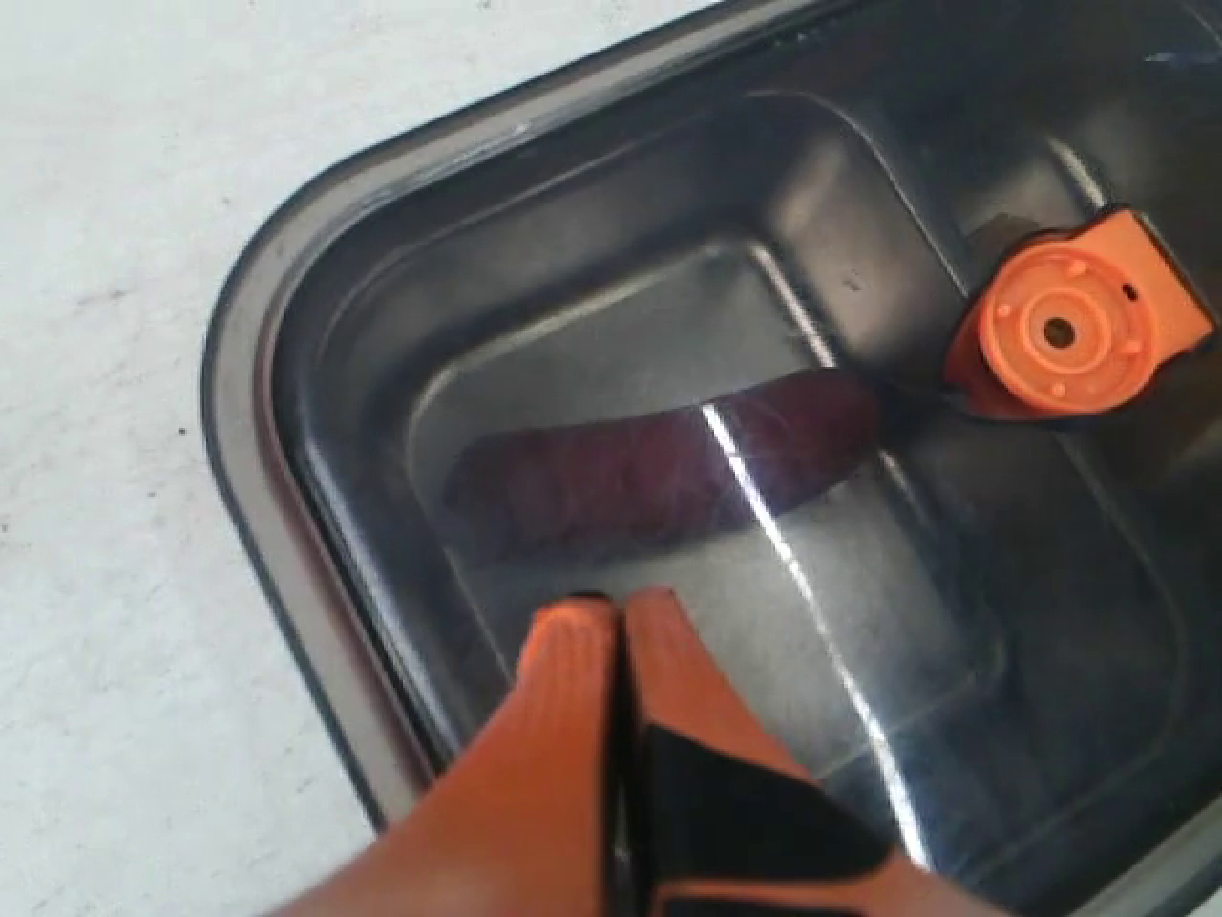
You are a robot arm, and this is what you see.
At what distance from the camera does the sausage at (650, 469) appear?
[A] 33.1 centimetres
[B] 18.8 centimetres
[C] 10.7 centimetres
[B]
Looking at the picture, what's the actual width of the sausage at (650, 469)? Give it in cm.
2.8 centimetres
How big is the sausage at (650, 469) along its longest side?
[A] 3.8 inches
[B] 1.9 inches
[A]
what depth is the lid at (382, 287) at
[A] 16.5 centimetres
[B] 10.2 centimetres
[A]
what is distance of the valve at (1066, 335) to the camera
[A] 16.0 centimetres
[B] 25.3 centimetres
[A]
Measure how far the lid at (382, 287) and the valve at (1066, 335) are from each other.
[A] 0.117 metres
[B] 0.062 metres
[A]
